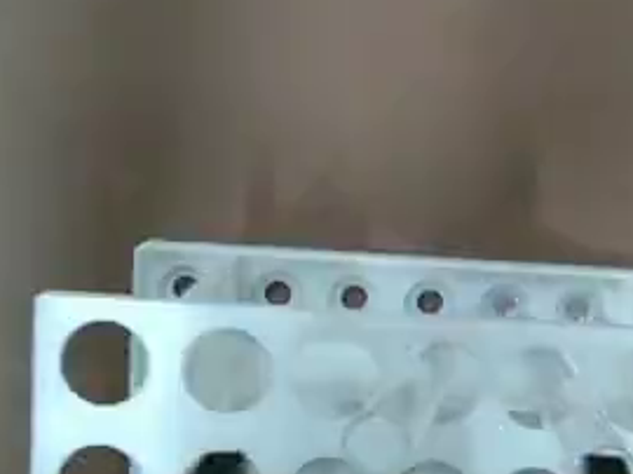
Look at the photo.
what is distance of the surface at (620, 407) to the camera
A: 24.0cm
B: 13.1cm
A
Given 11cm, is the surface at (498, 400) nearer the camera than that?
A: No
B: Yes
A
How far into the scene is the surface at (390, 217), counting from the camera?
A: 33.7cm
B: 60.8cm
A
